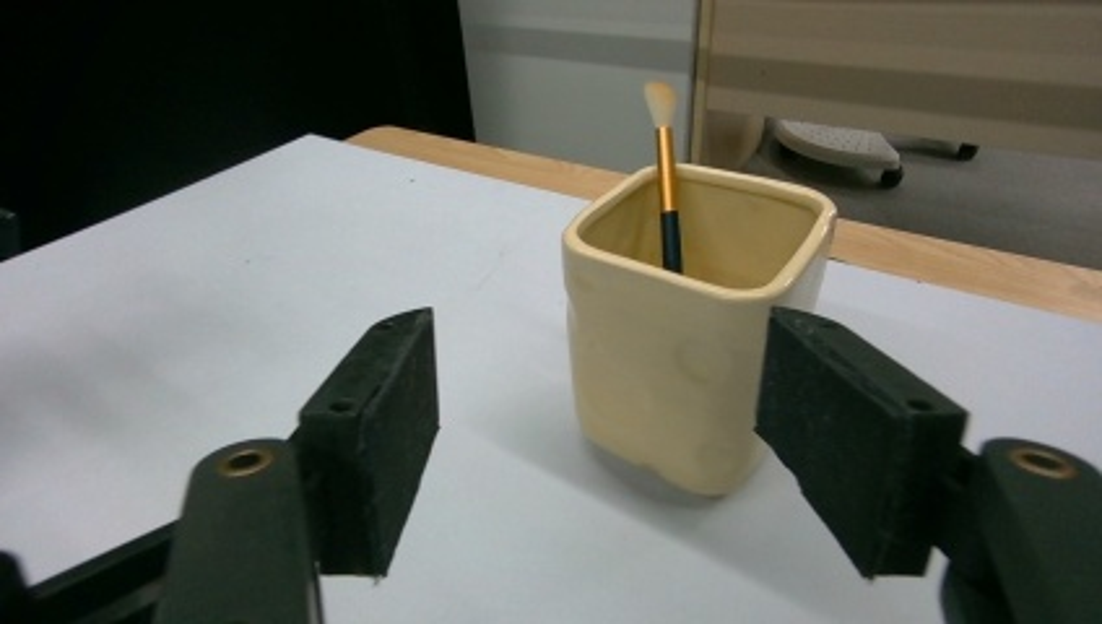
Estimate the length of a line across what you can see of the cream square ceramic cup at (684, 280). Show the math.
Physical size: about 12.5 cm
Edges: (626, 457), (722, 169)
Size in the image = sqrt((722 - 626)^2 + (457 - 169)^2) = 304 px
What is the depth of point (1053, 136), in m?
1.055
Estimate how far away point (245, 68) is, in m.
1.193
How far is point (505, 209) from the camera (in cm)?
45.4
